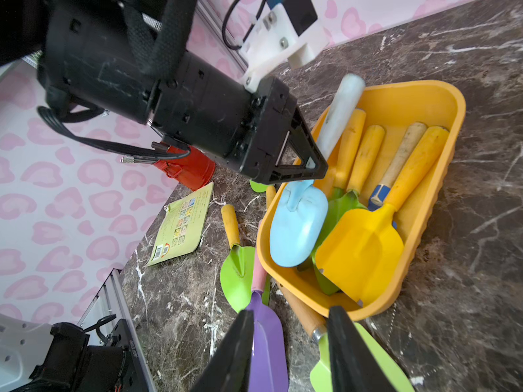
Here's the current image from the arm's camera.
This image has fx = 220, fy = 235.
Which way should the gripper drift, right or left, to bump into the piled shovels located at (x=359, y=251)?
Right.
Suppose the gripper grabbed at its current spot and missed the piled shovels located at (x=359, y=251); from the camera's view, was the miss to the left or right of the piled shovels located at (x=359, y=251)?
Left.
